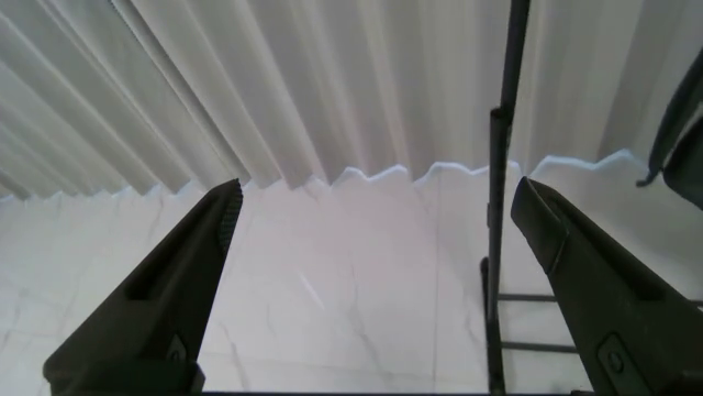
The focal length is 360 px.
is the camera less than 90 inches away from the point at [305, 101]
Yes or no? yes
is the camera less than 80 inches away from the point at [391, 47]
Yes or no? yes
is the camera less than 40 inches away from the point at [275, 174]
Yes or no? no
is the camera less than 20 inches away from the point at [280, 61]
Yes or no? no
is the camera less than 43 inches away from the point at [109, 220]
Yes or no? no
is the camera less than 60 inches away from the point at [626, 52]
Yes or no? yes
